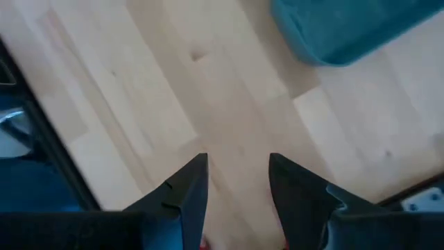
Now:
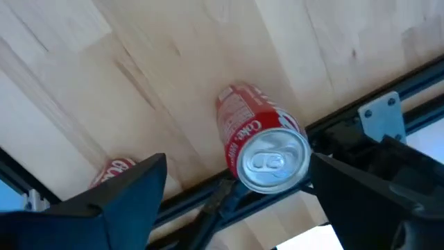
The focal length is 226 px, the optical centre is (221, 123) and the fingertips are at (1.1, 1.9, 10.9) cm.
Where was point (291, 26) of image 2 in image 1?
[329, 131]
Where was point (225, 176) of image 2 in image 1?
out of view
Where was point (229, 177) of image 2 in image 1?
out of view
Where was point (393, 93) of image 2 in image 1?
[434, 189]
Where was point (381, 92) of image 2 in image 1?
[421, 188]
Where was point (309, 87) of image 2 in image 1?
[350, 179]
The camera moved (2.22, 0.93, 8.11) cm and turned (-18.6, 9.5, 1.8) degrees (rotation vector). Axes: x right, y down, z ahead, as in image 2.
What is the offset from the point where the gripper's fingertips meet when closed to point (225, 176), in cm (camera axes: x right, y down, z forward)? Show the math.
Same point in image 1: out of view, so can't triangulate
Estimated depth ≈ 30.0 cm
Right of the camera = (x - centre x) * depth / focal length = (225 - 221) * 30.0 / 226 = 0.5 cm
Down from the camera = (y - centre y) * depth / focal length = (176 - 123) * 30.0 / 226 = 7.0 cm
From the fingertips = (right, down, depth) - fingertips = (0.5, 7.0, 30.0) - (1.1, 1.9, 10.9) = (-0.6, 5.1, 19.1) cm
Would the fingertips close on that exact spot? no
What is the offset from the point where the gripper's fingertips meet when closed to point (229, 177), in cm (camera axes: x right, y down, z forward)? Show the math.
Same point in image 1: out of view, so can't triangulate
Estimated depth ≈ 29.6 cm
Right of the camera = (x - centre x) * depth / focal length = (229 - 221) * 29.6 / 226 = 1.0 cm
Down from the camera = (y - centre y) * depth / focal length = (177 - 123) * 29.6 / 226 = 7.1 cm
From the fingertips = (right, down, depth) - fingertips = (1.0, 7.1, 29.6) - (1.1, 1.9, 10.9) = (-0.1, 5.2, 18.7) cm
Would the fingertips close on that exact spot? no
